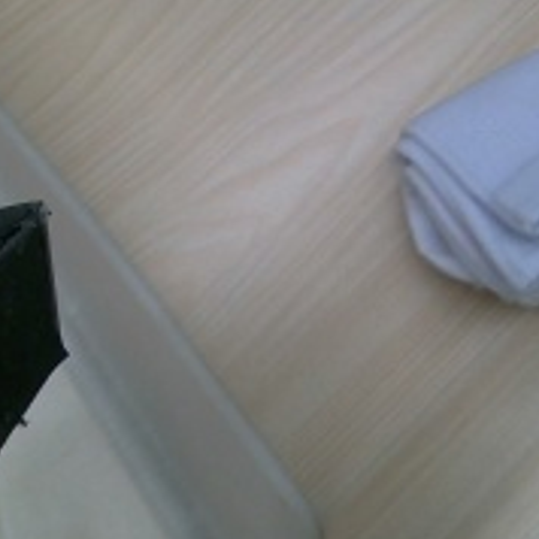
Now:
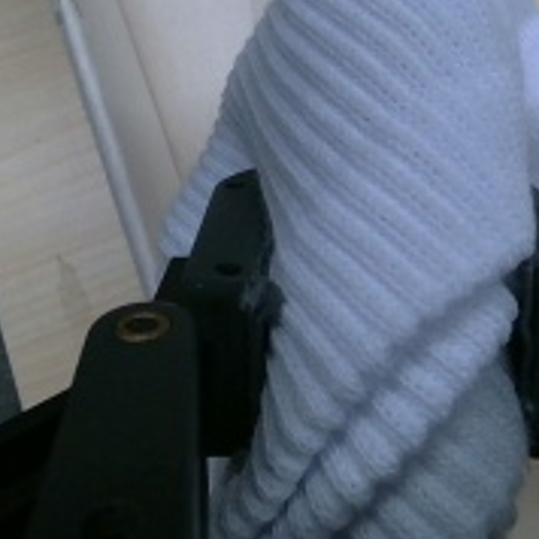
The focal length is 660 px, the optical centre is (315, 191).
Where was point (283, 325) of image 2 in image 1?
moved
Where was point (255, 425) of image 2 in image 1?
moved
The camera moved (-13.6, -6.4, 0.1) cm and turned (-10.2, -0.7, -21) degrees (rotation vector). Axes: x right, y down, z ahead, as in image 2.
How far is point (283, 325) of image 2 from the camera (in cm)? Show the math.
Same point in image 1: it moved, so can't triangulate
Depth by eye ≈ 8.2 cm
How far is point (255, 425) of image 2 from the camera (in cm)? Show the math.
Same point in image 1: it moved, so can't triangulate
Depth by eye ≈ 8.2 cm
